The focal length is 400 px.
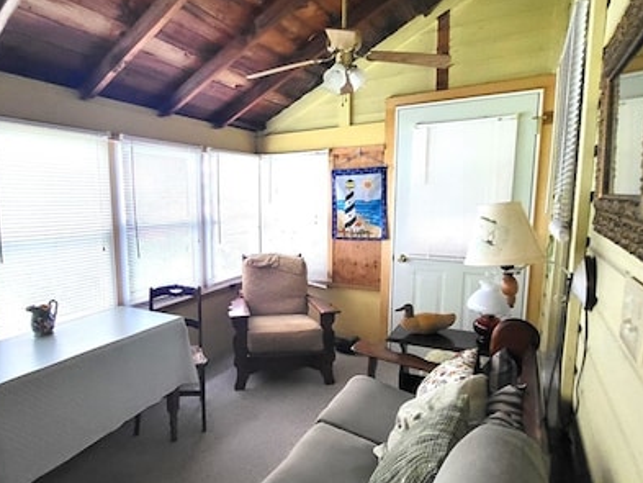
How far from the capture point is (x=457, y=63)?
347cm

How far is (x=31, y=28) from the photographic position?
1.98 metres

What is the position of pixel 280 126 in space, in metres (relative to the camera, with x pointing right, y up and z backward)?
(-0.47, 1.20, -4.25)

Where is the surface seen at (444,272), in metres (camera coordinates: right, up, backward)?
(1.00, -0.27, -3.59)

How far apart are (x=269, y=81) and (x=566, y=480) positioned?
10.5ft

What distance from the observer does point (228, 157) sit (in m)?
3.90

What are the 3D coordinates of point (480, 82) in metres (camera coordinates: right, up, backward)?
(1.21, 1.25, -3.42)

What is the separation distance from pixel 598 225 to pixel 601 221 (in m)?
0.09

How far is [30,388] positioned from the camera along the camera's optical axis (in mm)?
1533

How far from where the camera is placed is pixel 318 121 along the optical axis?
4.09 m

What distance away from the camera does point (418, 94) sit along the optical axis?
3.61m

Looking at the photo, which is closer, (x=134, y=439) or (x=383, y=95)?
(x=134, y=439)

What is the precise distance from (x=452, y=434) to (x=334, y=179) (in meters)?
3.11

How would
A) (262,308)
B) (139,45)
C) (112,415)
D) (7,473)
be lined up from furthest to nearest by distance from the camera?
1. (262,308)
2. (139,45)
3. (112,415)
4. (7,473)

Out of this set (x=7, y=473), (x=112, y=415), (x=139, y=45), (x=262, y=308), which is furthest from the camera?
(x=262, y=308)

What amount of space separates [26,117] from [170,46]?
102cm

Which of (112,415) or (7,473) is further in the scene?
(112,415)

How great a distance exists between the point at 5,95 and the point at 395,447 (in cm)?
261

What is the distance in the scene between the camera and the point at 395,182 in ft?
12.3

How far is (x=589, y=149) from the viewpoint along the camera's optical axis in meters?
1.61

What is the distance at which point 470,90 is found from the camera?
3418 millimetres

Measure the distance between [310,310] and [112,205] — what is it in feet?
6.03
